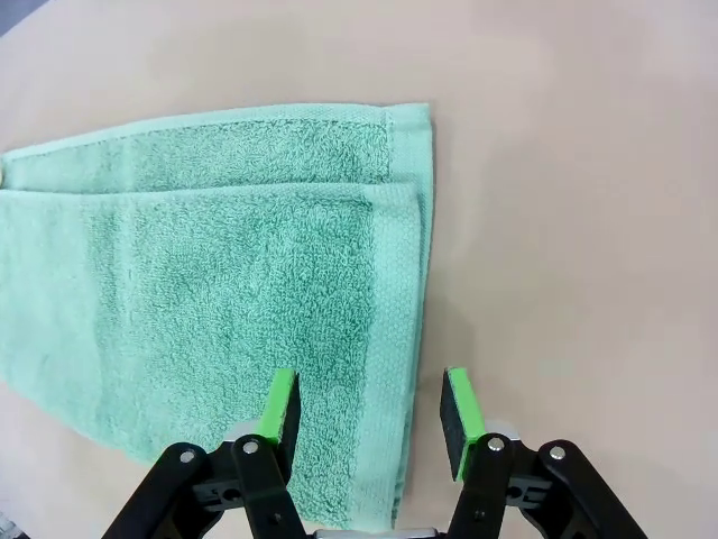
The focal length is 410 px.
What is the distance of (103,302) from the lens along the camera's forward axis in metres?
0.202

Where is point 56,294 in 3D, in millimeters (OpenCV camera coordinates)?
(-202, 12, 215)

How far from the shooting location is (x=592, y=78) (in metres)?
0.127

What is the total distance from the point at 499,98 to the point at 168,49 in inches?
6.45

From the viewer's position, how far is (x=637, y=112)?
12.4cm

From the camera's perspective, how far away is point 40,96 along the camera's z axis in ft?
0.665

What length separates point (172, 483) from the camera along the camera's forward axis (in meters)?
0.080

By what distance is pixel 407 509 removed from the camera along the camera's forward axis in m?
0.173

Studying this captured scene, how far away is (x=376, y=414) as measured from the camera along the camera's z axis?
0.528 feet

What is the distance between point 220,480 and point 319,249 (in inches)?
3.87

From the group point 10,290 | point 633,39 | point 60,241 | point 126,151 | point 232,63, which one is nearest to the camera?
point 633,39

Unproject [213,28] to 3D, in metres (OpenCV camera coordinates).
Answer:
(-0.072, -0.121, 0.163)

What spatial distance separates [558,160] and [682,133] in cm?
6.0

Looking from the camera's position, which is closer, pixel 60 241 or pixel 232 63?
pixel 232 63

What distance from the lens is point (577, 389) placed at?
146mm

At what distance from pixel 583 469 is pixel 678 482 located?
0.414ft

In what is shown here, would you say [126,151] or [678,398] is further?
[126,151]

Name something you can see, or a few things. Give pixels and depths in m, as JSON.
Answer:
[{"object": "towel", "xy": [212, 282], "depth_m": 0.179}]
